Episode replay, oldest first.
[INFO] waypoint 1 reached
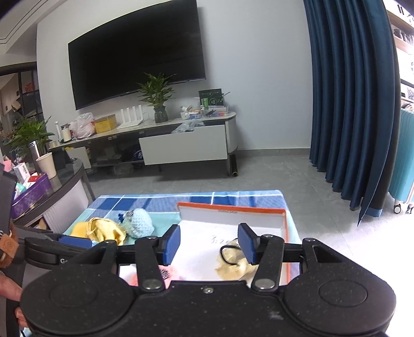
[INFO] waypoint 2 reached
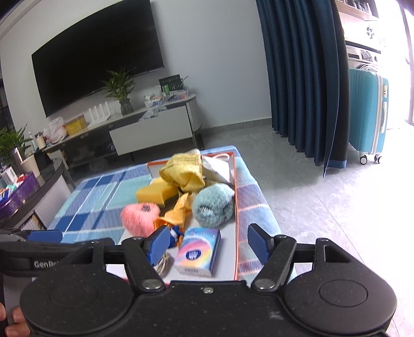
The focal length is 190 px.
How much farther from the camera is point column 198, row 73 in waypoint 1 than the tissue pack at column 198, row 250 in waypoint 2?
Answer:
1.08 m
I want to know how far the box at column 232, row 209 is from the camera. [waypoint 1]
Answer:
0.37 m
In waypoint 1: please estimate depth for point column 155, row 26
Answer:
1.15 m
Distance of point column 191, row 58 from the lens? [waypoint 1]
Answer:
1.27 m
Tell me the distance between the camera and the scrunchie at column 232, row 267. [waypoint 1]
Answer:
0.26 m
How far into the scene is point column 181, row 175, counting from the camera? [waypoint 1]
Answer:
1.51 m
